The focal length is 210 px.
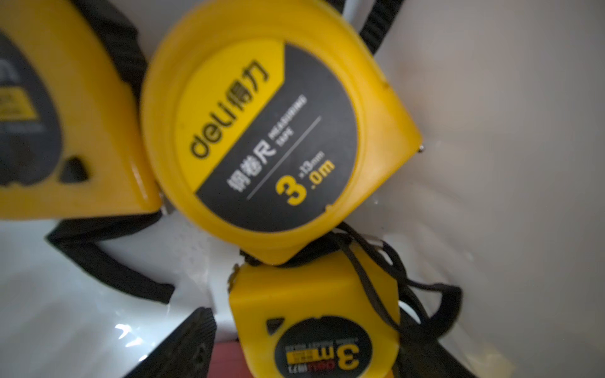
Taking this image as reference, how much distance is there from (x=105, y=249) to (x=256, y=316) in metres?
0.07

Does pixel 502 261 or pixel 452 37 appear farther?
pixel 502 261

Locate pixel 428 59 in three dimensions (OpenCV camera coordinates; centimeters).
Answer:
(4.0, -4.0, 6.5)

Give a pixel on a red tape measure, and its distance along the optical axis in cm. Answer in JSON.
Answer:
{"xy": [225, 359], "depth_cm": 10.1}

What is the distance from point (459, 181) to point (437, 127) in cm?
2.4

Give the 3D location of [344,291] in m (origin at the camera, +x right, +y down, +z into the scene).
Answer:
(0.014, 0.028, 0.068)

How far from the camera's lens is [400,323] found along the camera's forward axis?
7.8 centimetres

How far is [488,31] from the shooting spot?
2.50 inches

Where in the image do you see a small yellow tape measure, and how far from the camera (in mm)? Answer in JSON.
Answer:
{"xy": [314, 327], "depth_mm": 71}

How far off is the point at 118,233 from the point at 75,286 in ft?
0.13

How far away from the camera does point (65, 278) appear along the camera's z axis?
8.8 cm

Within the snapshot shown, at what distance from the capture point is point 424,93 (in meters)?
0.07

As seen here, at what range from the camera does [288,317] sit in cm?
6.9

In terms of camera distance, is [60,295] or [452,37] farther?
[60,295]

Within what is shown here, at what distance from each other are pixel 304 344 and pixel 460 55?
0.10 m

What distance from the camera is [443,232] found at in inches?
3.63

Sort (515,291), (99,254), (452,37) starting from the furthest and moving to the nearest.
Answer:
1. (515,291)
2. (99,254)
3. (452,37)

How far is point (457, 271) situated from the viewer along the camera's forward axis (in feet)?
0.33

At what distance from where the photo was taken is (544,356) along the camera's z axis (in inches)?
5.27
